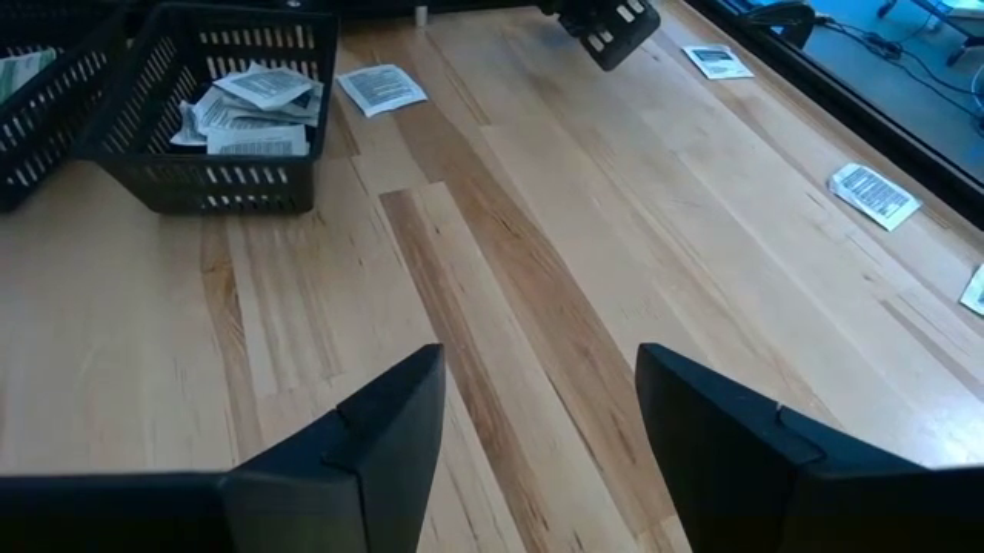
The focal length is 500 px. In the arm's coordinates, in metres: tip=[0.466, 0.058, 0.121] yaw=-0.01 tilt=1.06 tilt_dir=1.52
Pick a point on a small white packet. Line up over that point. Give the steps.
Small white packet: at (380, 86)
Where the gripper would land: (509, 517)
Offset right in the image ≈ -0.098 m
Offset up in the image ≈ 0.301 m
Image right, in the arm's axes = (cos(yaw), sin(yaw)) = (cos(-0.01), sin(-0.01)) = (1.000, -0.010)
Image up, in the arm's axes = (-sin(yaw), cos(yaw)) = (0.010, 1.000)
Move = offset right × image right + offset up × image up = -0.098 × (1.000, -0.010) + 0.301 × (0.010, 1.000) = (-0.095, 0.302) m
New position = tip + move = (0.466, 0.058) + (-0.095, 0.302) = (0.371, 0.360) m
Length of the move = √((-0.095)² + 0.302²) = 0.317 m
Already lined up (within 0.02 m)? 0.317 ≥ 0.02, so no
